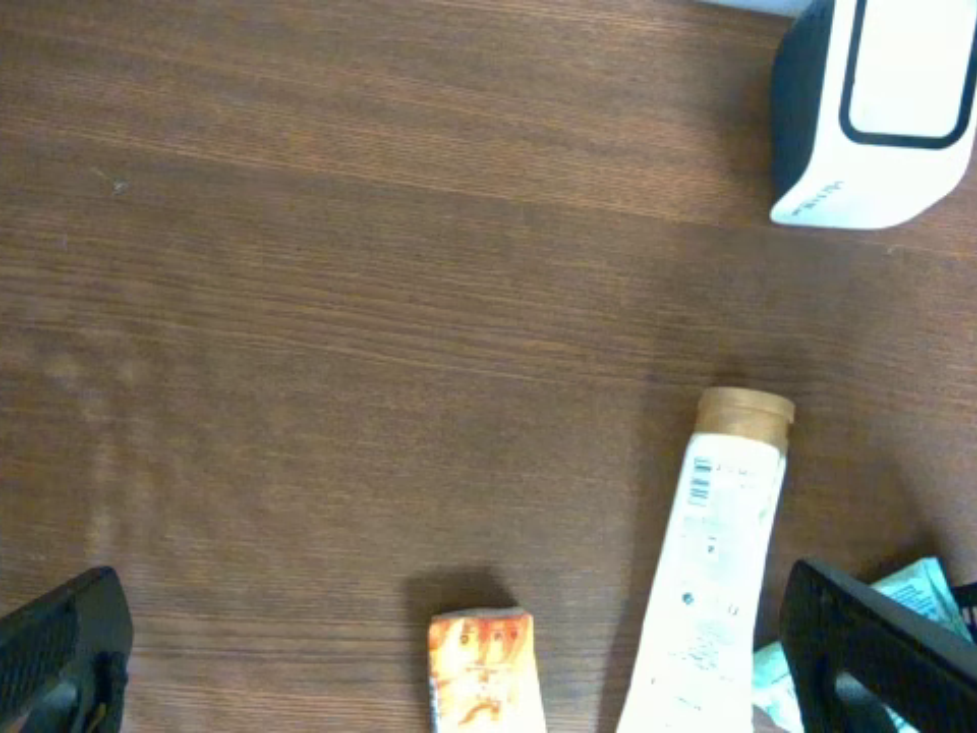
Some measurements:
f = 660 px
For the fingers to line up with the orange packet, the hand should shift 1.4 cm right.
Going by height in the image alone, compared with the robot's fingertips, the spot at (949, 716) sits lower.
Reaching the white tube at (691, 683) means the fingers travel 12.0 cm right, 22.5 cm down and 16.4 cm forward.
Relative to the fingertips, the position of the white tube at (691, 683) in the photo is lower.
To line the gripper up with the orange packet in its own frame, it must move 22.0 cm down.
